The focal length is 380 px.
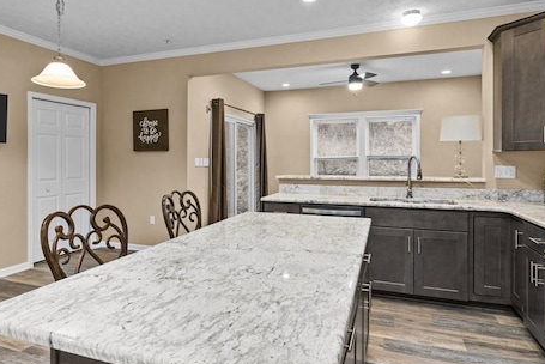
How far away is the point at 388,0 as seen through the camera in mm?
3321

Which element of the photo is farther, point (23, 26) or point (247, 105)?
point (247, 105)

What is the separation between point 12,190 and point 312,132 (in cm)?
493

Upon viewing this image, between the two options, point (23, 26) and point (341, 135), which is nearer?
point (23, 26)

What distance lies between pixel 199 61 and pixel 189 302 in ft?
13.4

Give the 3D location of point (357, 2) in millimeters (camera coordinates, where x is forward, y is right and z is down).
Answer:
(3353, 750, -1593)

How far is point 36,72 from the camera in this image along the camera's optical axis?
4.20 m

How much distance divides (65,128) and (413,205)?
13.7 ft

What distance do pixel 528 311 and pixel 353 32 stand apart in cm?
289

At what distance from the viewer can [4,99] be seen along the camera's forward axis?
12.3ft

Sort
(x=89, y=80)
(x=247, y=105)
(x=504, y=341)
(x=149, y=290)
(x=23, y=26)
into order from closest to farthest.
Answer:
(x=149, y=290) → (x=504, y=341) → (x=23, y=26) → (x=89, y=80) → (x=247, y=105)

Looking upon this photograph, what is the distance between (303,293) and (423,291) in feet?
8.70

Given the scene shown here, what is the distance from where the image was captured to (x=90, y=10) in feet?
11.1

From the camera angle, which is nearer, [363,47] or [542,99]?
[542,99]

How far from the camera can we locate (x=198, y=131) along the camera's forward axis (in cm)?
494

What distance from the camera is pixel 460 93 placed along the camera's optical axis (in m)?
6.44

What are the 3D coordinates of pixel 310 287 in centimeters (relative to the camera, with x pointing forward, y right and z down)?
(112, 11, 31)

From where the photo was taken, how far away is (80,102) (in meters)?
4.76

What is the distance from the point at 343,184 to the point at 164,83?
261cm

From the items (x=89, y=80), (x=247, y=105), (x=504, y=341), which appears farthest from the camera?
(x=247, y=105)

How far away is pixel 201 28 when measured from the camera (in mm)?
3904

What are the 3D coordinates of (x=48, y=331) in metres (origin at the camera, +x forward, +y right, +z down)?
(0.82, -0.50, 0.33)

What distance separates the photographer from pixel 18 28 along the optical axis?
12.5 ft
